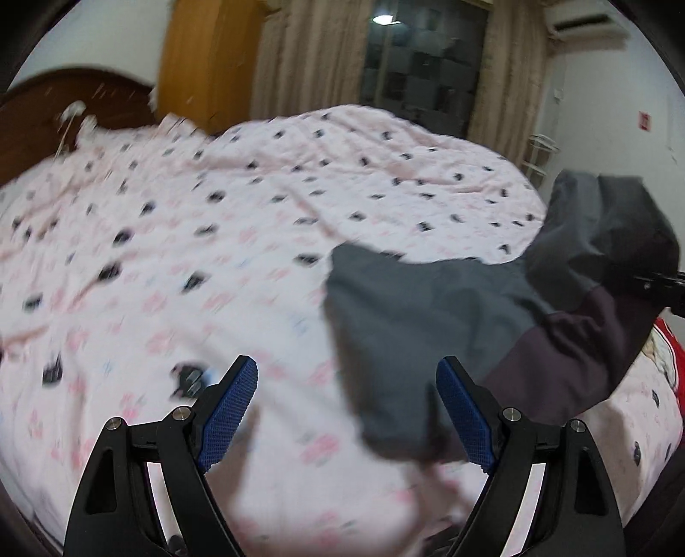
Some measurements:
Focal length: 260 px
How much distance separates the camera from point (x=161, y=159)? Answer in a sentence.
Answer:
The estimated depth of point (x=161, y=159) from the camera is 0.550m.
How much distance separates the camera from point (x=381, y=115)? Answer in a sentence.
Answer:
The estimated depth of point (x=381, y=115) from the camera is 0.702m.
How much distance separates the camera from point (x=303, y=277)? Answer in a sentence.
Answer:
The estimated depth of point (x=303, y=277) from the camera is 0.250m.
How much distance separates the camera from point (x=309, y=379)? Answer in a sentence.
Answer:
The estimated depth of point (x=309, y=379) from the camera is 0.153m.
